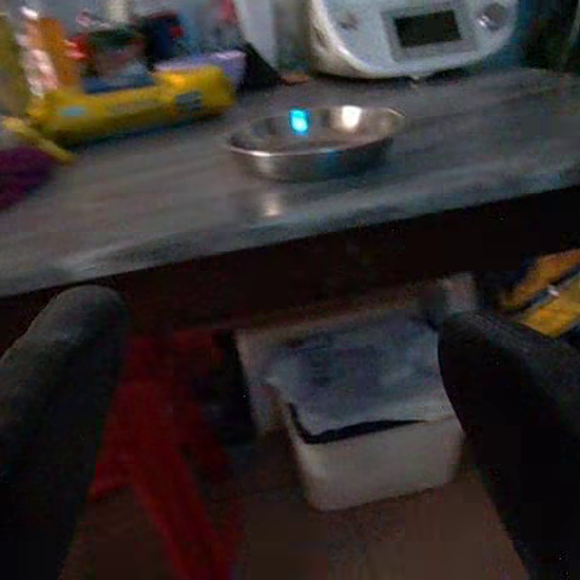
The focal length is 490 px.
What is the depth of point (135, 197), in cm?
41.9
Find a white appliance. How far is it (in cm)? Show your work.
Location: (364, 39)
Endpoints: (311, 39), (508, 39)
Span in pixels = 508 - 311 = 197 px
Actual span ≈ 27.2 cm
Depth = focal length × actual span / span in pixels = 490 × 27.2 / 197 = 67.7 cm
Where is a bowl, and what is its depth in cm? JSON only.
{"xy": [320, 132], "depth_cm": 45.3}
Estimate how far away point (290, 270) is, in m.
0.343
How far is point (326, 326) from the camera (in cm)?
94.9
